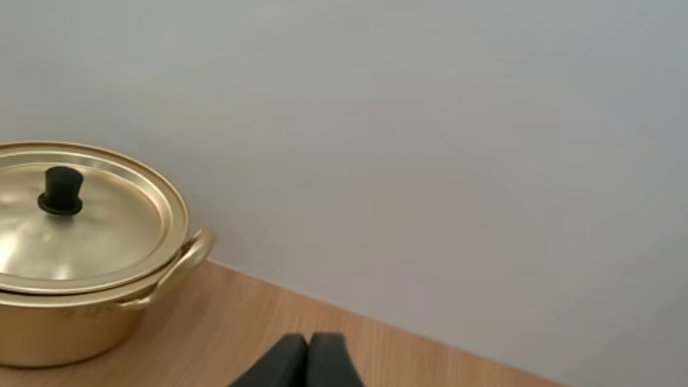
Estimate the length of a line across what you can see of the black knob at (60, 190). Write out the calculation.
Real size ≈ 3.2 cm
Opposite edges: (60, 167), (60, 215)
Size in the image = 215 − 167 = 48 px
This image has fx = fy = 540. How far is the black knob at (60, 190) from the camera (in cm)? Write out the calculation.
Distance = focal length × real size ÷ size in the image = 540 × 3.2 ÷ 48 = 36.0 cm
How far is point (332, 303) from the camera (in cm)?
50.8
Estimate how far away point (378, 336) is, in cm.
48.9
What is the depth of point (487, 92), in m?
0.410
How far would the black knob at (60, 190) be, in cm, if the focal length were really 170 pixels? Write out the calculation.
Distance = focal length × real size ÷ size in the image = 170 × 3.2 ÷ 48 = 11.3 cm
